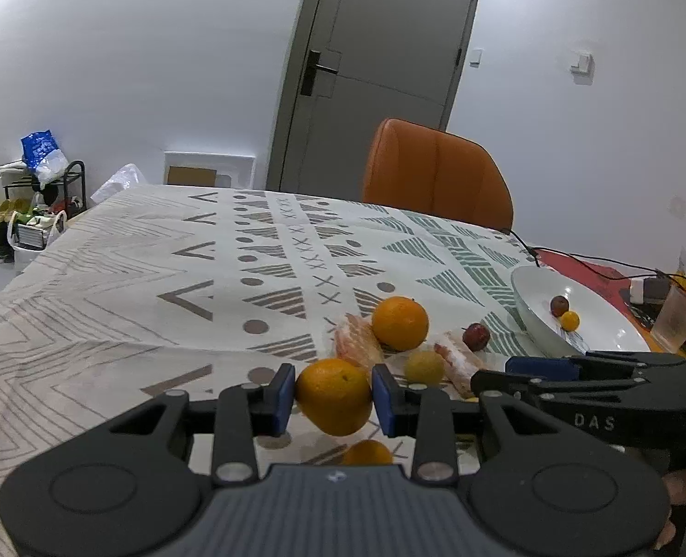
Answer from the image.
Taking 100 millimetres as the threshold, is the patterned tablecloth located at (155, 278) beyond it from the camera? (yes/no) yes
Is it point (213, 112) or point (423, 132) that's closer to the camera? point (423, 132)
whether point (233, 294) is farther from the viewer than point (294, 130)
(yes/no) no
